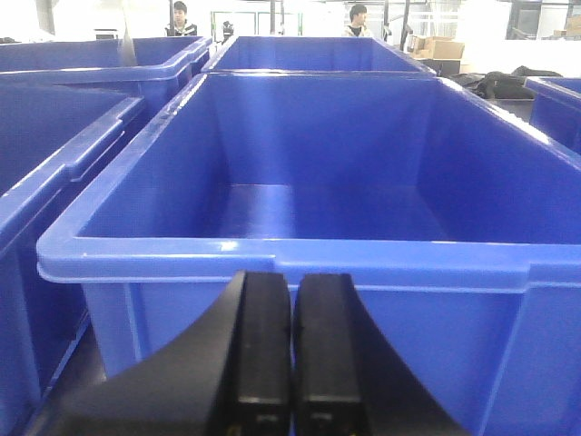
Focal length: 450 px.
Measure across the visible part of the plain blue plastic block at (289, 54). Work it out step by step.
Real span ≈ 34.3 cm
Endpoints: (216, 54), (409, 56)
Apparent span = √((409 − 216)² + (56 − 54)²) = 193 px
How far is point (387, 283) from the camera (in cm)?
21.8
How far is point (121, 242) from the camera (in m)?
0.224
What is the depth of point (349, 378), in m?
0.076
